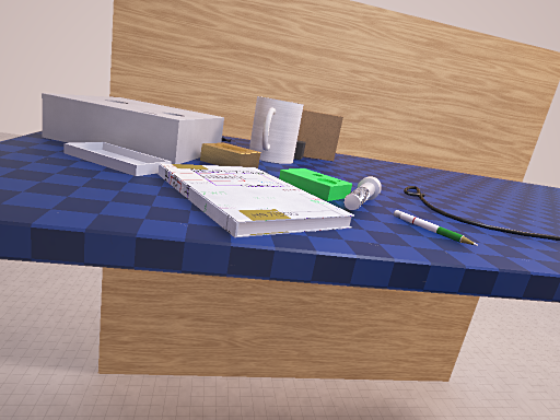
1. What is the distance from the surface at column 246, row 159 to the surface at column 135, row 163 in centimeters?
16.1 centimeters.
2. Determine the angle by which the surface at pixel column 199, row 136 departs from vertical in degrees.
0 deg.
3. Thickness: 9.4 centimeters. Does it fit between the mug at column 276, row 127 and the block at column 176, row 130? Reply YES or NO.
NO.
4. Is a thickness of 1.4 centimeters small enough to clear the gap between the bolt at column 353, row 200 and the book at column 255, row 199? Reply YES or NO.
YES.
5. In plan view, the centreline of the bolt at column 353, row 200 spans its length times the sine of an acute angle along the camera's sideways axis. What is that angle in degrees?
21 deg.
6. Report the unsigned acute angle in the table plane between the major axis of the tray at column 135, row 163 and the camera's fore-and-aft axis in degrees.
67 deg.
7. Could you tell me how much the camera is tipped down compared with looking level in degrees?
16 deg.
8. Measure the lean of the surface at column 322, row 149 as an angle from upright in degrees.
0 deg.
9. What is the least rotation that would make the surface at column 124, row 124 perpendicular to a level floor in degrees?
0 deg.
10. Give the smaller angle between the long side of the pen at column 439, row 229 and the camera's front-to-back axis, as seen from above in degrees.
43 deg.
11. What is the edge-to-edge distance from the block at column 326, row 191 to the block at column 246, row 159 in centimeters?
6.9 centimeters.
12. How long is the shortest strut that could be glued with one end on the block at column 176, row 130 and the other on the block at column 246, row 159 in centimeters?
0.9 centimeters.
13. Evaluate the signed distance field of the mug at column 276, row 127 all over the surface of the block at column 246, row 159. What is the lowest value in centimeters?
4.6 centimeters.
